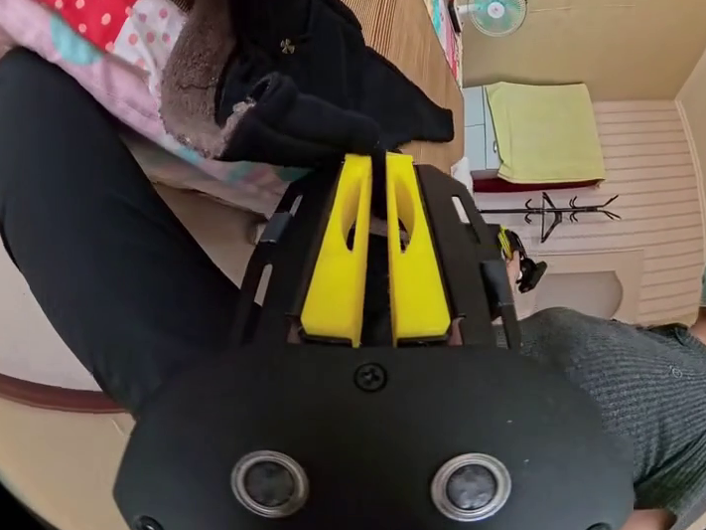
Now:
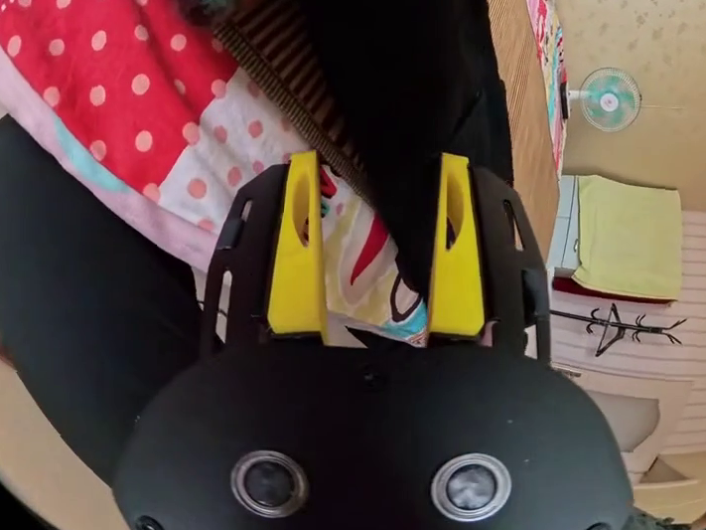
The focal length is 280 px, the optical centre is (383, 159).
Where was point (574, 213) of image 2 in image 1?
[487, 119]
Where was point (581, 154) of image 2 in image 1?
[480, 62]
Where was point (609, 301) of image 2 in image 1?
[539, 191]
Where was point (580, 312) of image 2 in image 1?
[515, 206]
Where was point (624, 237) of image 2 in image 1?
[539, 132]
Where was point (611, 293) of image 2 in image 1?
[538, 183]
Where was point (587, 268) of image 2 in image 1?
[510, 165]
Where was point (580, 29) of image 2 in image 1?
out of view
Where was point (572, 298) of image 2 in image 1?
[504, 196]
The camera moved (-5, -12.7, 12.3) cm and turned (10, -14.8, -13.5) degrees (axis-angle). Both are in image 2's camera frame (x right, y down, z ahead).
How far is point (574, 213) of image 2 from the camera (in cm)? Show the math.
In image 1: (487, 119)
Lens distortion: too large to triangulate
Depth by eye ≈ 222.2 cm
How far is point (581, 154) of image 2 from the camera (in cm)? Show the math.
In image 1: (480, 62)
Lens distortion: too large to triangulate
Depth by eye ≈ 225.8 cm
